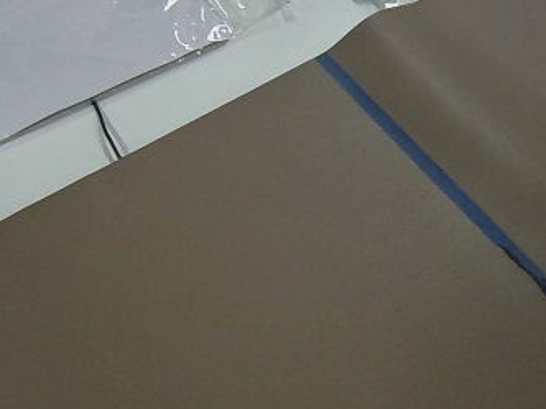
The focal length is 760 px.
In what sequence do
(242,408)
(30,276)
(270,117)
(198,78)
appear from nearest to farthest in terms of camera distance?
(242,408) → (30,276) → (270,117) → (198,78)

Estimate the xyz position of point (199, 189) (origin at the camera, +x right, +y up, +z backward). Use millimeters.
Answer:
(-48, 10, -503)

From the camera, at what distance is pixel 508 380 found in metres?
0.412

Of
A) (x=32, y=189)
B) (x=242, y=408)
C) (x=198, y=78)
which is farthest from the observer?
(x=198, y=78)

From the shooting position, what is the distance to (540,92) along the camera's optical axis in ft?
1.724

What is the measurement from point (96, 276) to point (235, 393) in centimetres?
11.9

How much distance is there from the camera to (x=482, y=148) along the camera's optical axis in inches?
19.79

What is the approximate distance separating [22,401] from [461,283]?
0.261m

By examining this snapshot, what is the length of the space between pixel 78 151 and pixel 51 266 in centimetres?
20.6

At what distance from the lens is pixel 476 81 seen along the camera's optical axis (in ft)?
1.758

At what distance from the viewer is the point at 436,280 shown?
45.0cm

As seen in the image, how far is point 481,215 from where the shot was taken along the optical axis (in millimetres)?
473

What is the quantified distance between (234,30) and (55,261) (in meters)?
0.340

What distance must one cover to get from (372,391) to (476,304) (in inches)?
3.20

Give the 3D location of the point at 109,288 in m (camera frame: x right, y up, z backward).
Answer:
(-0.100, -0.051, -0.466)

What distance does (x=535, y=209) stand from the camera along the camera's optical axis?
47.2 cm

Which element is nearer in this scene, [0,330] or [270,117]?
[0,330]

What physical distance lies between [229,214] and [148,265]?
0.060m

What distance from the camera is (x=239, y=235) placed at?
0.480 meters

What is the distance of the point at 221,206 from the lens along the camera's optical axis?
49.4 cm

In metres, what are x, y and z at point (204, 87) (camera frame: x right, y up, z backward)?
(-0.061, 0.105, -0.698)

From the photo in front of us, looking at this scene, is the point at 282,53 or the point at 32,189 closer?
the point at 32,189

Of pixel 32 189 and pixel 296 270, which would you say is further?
pixel 32 189
